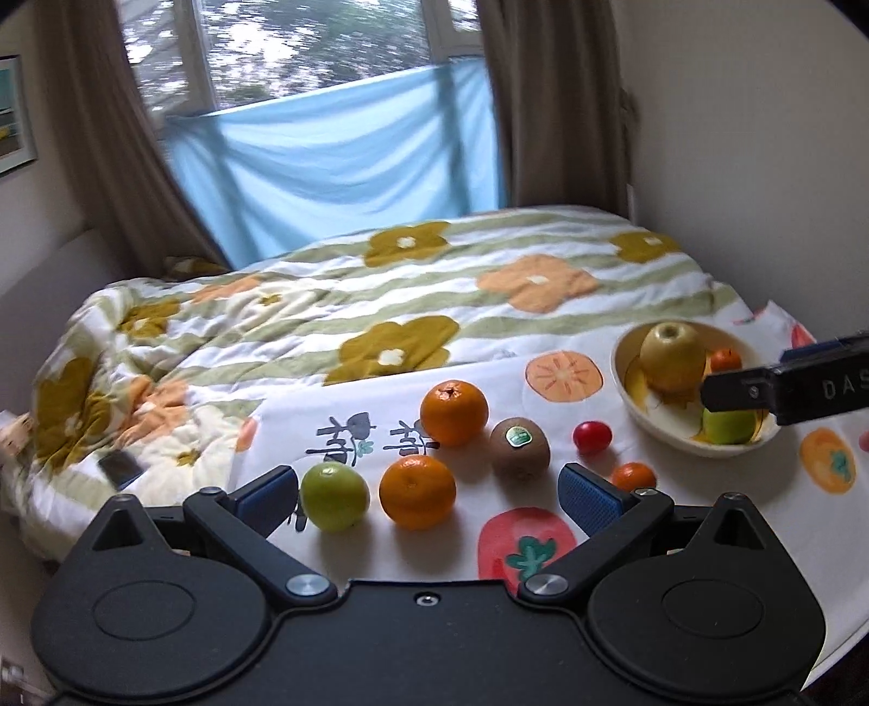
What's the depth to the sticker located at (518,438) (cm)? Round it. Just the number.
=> 31
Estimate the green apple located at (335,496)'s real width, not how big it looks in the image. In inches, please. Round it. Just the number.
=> 2
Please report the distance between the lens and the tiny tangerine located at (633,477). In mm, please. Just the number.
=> 275
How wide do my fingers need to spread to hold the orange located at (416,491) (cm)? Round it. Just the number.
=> 6
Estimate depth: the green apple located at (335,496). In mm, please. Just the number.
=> 292
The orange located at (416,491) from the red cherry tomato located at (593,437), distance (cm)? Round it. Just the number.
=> 16
